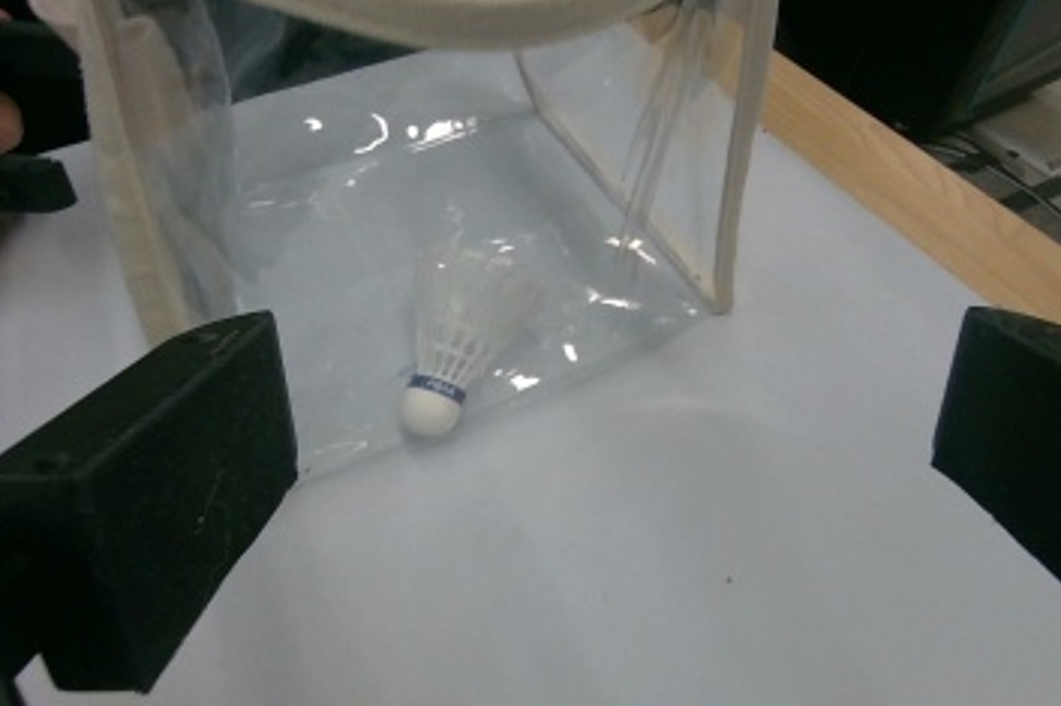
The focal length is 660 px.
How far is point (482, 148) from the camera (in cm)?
41.4
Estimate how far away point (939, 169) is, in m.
0.432
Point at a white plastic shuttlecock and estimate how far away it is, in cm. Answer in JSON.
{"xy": [476, 292], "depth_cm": 33.5}
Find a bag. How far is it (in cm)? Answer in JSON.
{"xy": [416, 160], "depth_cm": 40.6}
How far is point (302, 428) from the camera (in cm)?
29.1
